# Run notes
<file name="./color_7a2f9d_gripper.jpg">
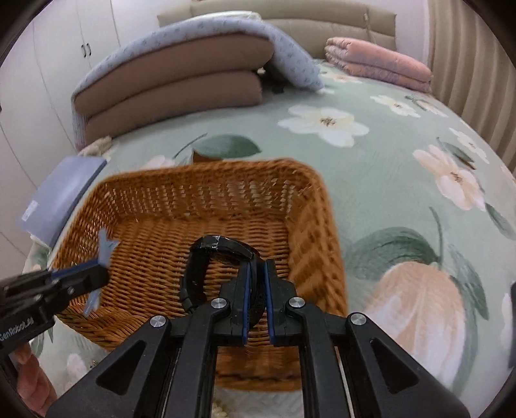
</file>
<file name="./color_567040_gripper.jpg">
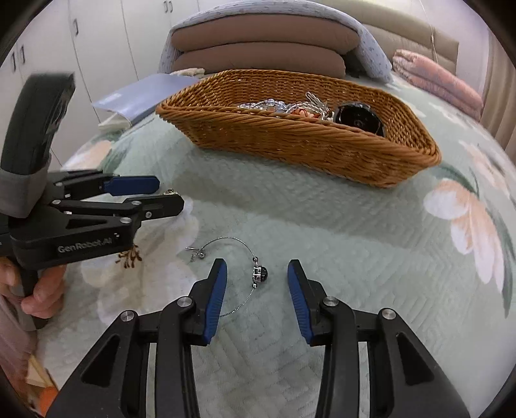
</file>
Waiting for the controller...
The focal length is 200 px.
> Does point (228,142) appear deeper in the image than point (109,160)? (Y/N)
N.
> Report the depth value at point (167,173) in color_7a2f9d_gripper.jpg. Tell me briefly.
It's about 195mm away.
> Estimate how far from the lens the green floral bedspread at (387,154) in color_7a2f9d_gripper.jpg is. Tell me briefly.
Around 285mm.
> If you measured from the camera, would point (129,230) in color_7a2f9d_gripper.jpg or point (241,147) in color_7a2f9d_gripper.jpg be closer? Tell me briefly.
Point (129,230) in color_7a2f9d_gripper.jpg is nearer.
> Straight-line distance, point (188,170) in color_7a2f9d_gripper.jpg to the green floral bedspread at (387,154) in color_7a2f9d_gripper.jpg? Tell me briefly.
Straight line: 321mm.
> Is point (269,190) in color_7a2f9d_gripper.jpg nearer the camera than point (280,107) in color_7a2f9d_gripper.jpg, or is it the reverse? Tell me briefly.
Point (269,190) in color_7a2f9d_gripper.jpg is closer to the camera.
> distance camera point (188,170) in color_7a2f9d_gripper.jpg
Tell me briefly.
Around 193mm.
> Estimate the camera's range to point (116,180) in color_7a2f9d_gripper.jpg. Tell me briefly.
I'd estimate 204mm.
